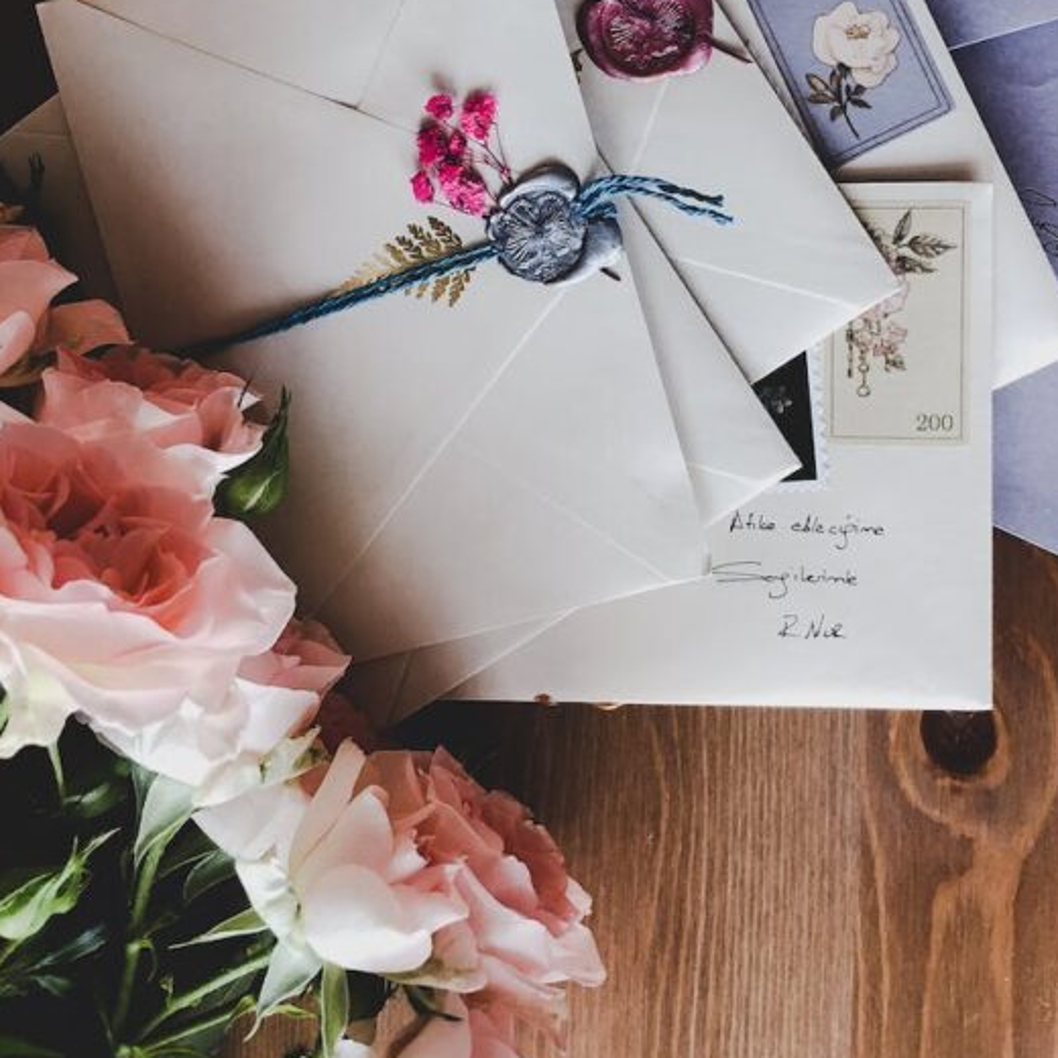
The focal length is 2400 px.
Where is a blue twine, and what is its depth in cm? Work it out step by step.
Position in the image: (468, 259)
Edges: (190, 350), (719, 196)
Apparent span = √((719 - 190)² + (350 - 196)²) = 551 px
True span ≈ 11.9 cm
Depth = focal length × true span / apparent span = 2400 × 11.9 / 551 = 51.8 cm
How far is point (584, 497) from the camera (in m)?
0.522
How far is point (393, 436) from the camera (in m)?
0.519
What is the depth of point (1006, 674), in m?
0.557
